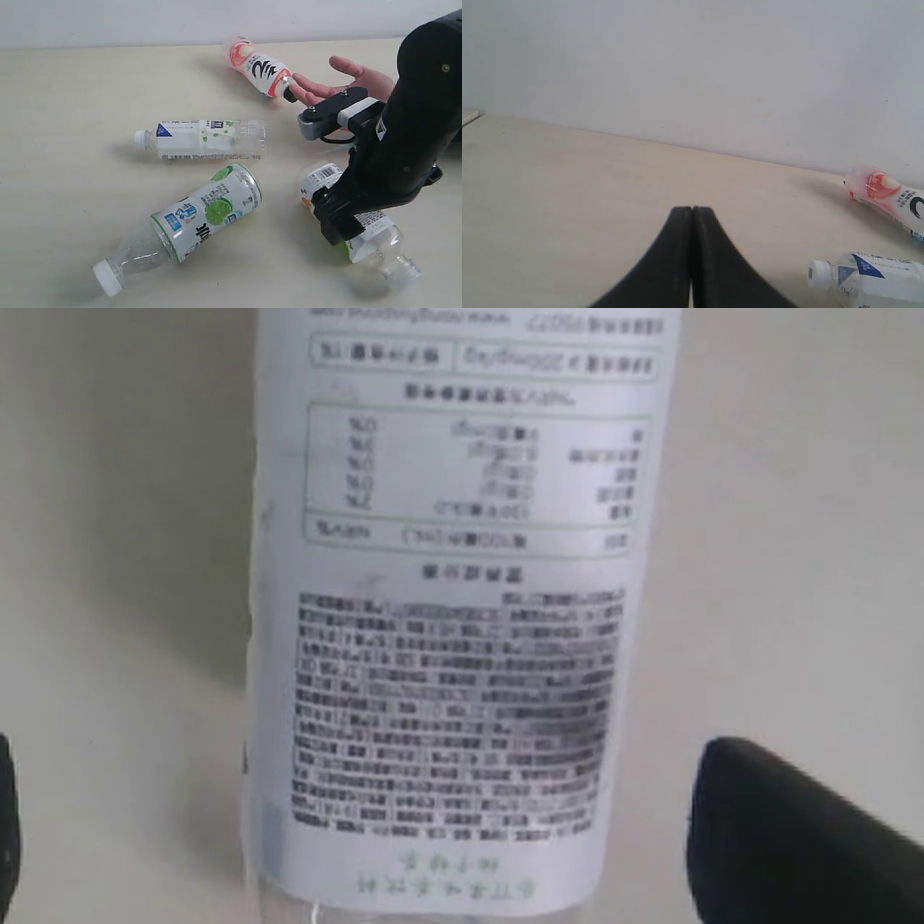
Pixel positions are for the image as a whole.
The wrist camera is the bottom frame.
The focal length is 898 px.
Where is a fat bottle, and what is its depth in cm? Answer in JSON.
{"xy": [448, 513], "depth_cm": 11.9}
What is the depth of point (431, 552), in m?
0.121
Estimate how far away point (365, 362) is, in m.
0.115
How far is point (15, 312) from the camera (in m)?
0.174
